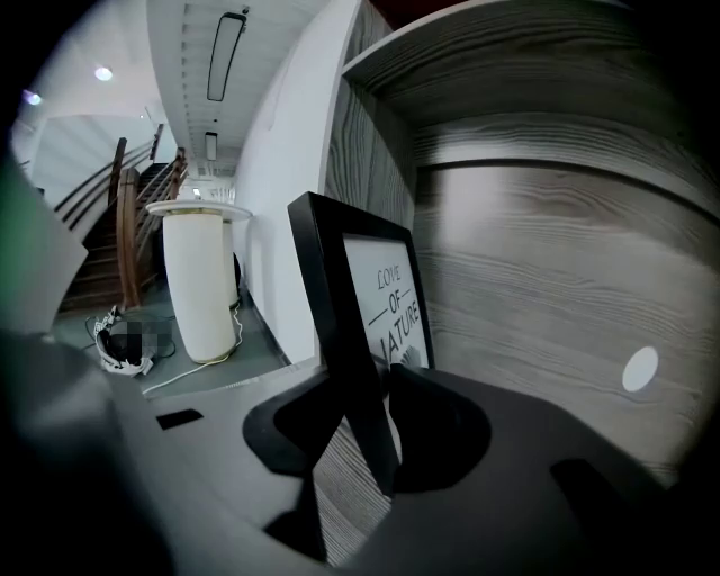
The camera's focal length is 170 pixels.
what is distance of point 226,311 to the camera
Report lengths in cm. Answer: Approximately 75.2 centimeters.
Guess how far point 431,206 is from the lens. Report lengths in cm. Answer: Approximately 19.1 centimeters.
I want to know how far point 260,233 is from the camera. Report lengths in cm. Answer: Approximately 91.2 centimeters.
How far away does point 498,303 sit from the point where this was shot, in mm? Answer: Approximately 148 millimeters.
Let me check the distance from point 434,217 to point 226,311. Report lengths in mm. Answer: Approximately 1005 millimeters.
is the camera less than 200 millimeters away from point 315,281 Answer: Yes.
